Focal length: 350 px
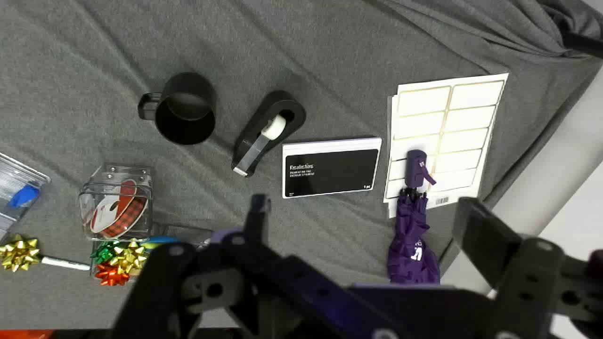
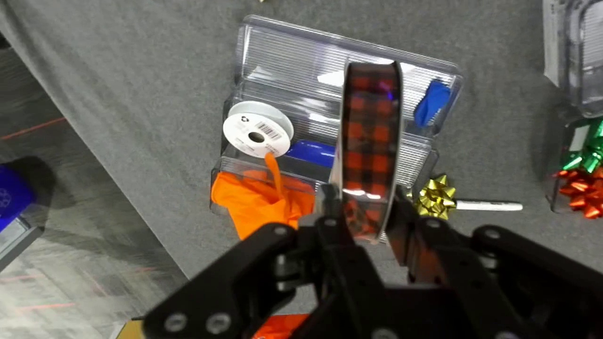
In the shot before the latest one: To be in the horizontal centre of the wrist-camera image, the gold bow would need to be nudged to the right.
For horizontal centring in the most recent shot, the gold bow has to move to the left.
